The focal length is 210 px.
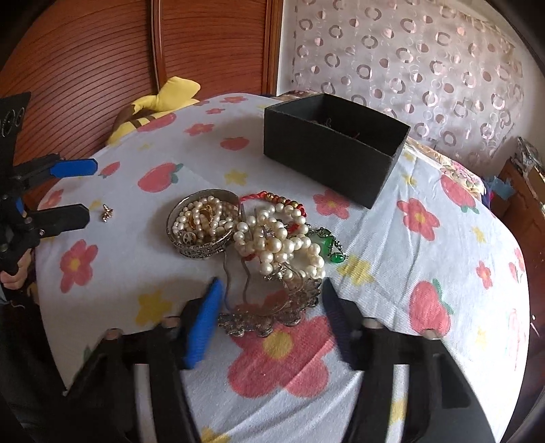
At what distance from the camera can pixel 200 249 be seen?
0.433 feet

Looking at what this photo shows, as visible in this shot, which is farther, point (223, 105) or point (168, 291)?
point (223, 105)

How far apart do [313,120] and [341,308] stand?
0.243 metres

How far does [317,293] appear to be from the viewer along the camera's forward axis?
0.113 metres

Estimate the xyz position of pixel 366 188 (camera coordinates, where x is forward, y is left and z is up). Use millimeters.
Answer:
(161, -80, 34)

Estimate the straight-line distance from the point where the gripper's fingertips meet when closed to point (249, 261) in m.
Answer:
0.024

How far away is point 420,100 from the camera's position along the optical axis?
120.4cm

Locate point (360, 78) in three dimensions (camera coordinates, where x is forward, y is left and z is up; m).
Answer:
(1.411, -0.807, 1.373)

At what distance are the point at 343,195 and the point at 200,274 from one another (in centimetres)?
13.9

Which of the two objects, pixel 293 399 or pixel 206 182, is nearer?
pixel 293 399

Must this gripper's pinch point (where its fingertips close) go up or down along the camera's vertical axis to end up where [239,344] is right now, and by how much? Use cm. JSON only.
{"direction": "down", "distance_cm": 2.8}

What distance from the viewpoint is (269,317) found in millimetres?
101

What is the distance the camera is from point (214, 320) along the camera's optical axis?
95 millimetres

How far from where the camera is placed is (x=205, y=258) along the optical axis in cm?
13.9

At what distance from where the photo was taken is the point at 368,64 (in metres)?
1.262

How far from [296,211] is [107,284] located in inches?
6.15

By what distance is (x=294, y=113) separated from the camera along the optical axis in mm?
213

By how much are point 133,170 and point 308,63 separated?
7.036 ft

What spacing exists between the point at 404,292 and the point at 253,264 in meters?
0.112

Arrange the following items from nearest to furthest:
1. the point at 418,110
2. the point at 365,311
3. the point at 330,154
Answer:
the point at 365,311 < the point at 330,154 < the point at 418,110

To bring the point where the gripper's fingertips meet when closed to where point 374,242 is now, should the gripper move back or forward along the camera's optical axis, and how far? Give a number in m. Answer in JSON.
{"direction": "forward", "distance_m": 0.024}

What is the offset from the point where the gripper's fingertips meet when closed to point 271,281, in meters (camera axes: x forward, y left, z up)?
(0.002, 0.001, 0.004)

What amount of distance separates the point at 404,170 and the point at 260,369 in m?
0.269

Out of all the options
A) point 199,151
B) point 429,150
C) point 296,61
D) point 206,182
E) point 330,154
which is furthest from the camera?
point 296,61

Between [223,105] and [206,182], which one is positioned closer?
[206,182]

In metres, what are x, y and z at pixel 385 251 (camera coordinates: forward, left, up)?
(0.148, -0.090, -0.017)

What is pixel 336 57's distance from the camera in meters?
1.381
